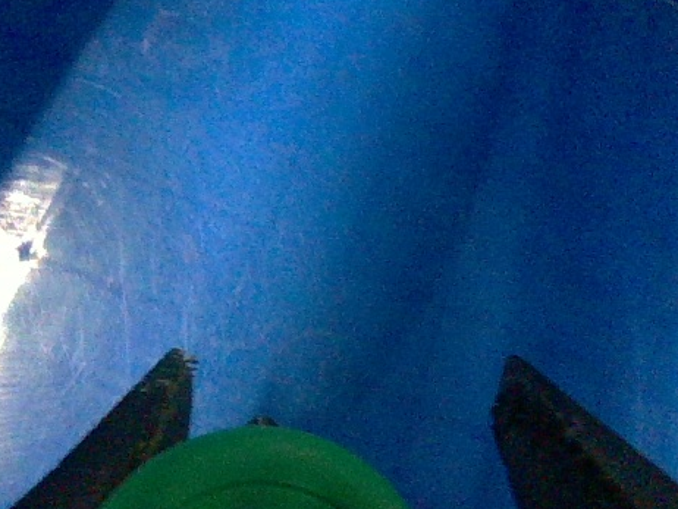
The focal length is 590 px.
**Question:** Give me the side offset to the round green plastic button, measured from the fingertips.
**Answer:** Best guess: 1.2cm to the left.

